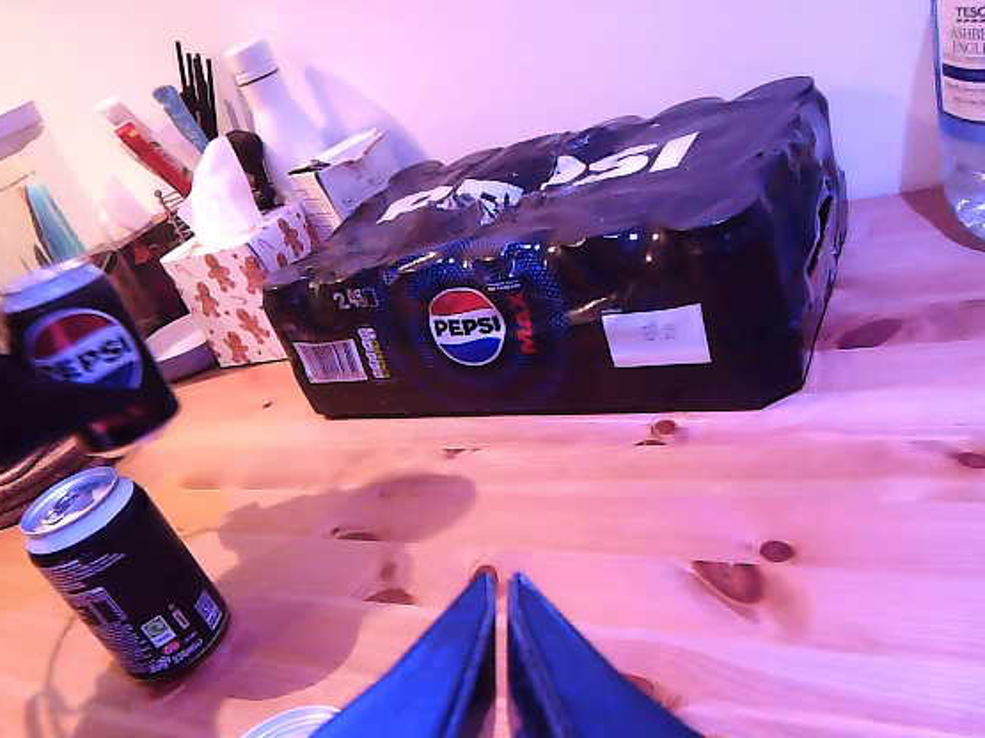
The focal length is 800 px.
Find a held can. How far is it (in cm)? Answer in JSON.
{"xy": [86, 355], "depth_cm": 47.3}
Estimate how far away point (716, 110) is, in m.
0.59
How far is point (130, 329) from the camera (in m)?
0.49
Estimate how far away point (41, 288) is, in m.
0.46
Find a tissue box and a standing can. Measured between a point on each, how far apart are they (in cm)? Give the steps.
Tissue box: pixel (233, 249), depth ≈ 73.8 cm
Standing can: pixel (123, 572), depth ≈ 42.4 cm
Difference in the image plane ≈ 24.4 cm
Depth difference = 73.8 - 42.4 = 31.4 cm
Total distance = √(difference in the image plane² + depth difference²) = √(24.4² + 31.4²) = 39.8 cm
